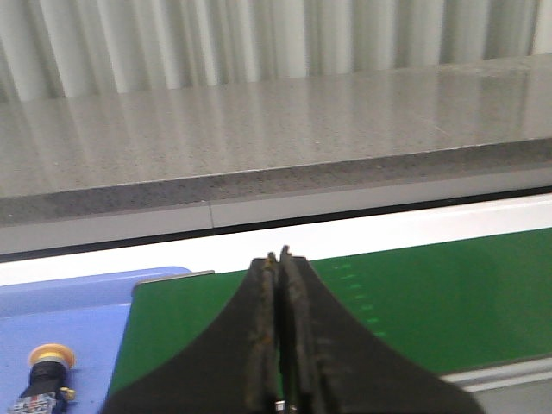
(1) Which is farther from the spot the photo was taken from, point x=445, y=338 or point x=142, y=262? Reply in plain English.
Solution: That would be point x=142, y=262.
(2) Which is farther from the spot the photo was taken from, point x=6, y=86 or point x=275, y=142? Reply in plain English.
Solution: That would be point x=6, y=86.
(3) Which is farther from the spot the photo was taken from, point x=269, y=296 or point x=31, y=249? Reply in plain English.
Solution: That would be point x=31, y=249.
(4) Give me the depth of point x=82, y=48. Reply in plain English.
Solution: Close to 987 mm.
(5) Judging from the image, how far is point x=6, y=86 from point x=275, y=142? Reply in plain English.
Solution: Roughly 739 mm.
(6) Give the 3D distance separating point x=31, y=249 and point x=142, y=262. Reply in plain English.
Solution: Looks like 159 mm.
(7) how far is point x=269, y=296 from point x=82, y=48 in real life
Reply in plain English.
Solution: Approximately 1060 mm.
